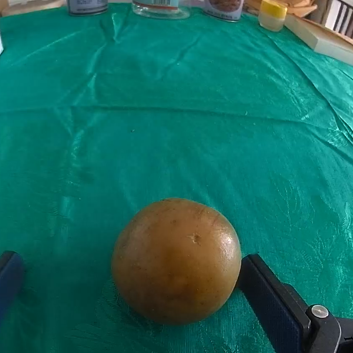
**So which is further, point column 26, row 210 or point column 275, row 280?**
Point column 26, row 210.

**nearer the camera? point column 295, row 247 or the large brownish-yellow round fruit seen at column 176, row 259**
The large brownish-yellow round fruit seen at column 176, row 259.

**How long would a straight line from the large brownish-yellow round fruit seen at column 176, row 259 to point column 132, row 166 be? I need it in inches.**
3 in.

**How far off is point column 132, row 166 from whoever took this picture? I need it in inches.**
6 in.

**Checking: how far is point column 275, row 280 from point column 215, row 270? I need it in inches.**
1 in.

**What's farther from the viewpoint: point column 215, row 270 or point column 78, row 124?**
Point column 78, row 124.

**How far off is point column 348, row 209 from whoever took this picture? I need it in inches.**
6 in.

